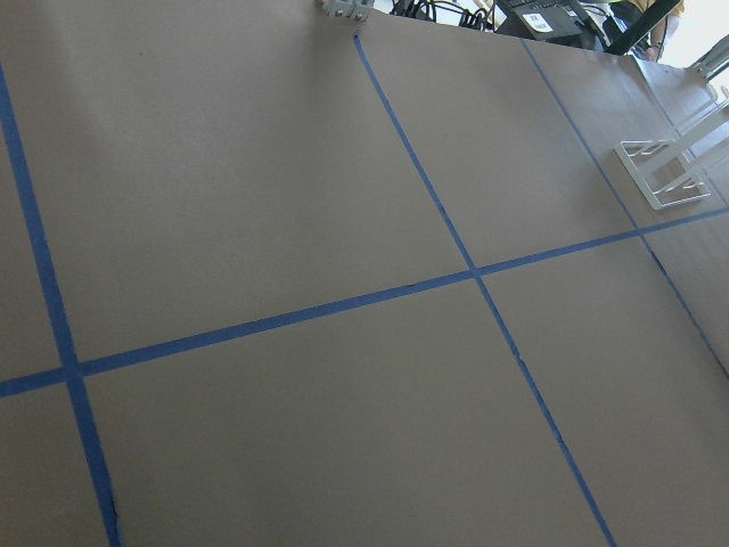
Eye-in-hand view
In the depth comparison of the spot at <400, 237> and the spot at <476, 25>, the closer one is the spot at <400, 237>.
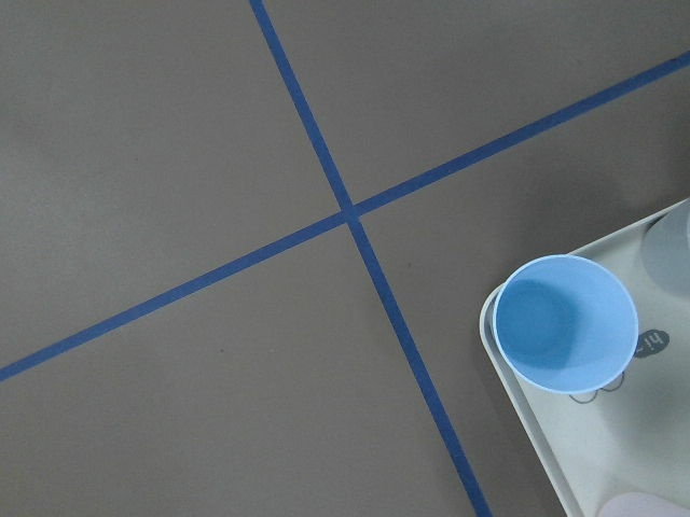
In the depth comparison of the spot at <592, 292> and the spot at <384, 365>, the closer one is the spot at <592, 292>.
